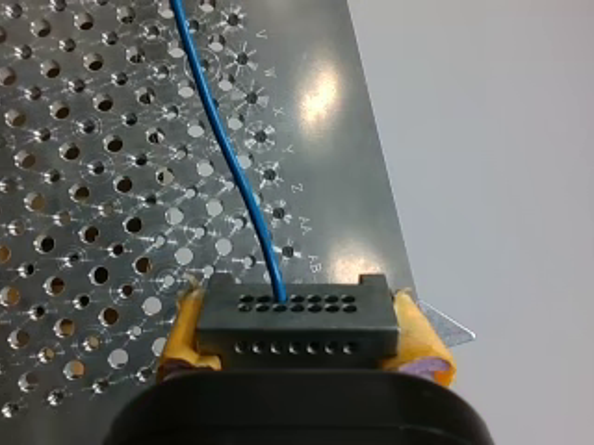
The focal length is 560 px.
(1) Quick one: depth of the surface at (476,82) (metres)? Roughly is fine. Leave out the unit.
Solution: 0.33
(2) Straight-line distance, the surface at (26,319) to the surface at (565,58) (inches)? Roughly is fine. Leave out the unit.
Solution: 13
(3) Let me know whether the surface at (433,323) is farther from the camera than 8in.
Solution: Yes.
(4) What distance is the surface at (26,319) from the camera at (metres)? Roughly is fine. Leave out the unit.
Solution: 0.25
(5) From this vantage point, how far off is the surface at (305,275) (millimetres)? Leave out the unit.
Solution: 281
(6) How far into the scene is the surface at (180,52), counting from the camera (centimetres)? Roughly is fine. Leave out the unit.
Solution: 28
